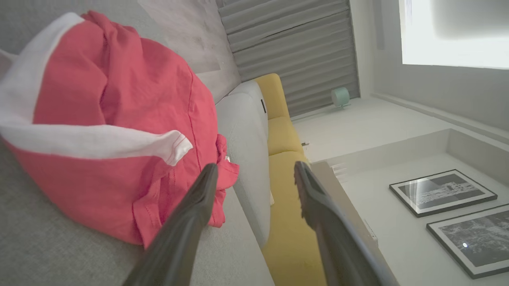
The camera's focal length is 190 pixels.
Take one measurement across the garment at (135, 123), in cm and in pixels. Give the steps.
Actual size ≈ 16.9 cm
Edge pixels: (47, 197), (195, 75)
Size in pixels = √((195 - 47)² + (197 - 75)²) = 192 px
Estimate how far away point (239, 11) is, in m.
3.15
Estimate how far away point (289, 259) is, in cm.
85.9
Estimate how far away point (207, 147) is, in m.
0.25
